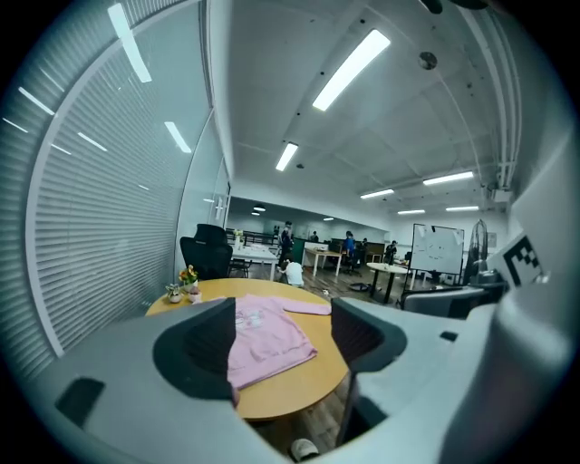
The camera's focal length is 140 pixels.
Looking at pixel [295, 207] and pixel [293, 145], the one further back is pixel [295, 207].
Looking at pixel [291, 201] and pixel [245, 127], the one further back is pixel [291, 201].
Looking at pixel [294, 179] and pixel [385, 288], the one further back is pixel [294, 179].
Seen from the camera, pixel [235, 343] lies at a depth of 0.38 m.
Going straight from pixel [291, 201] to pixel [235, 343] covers 4.53 m.
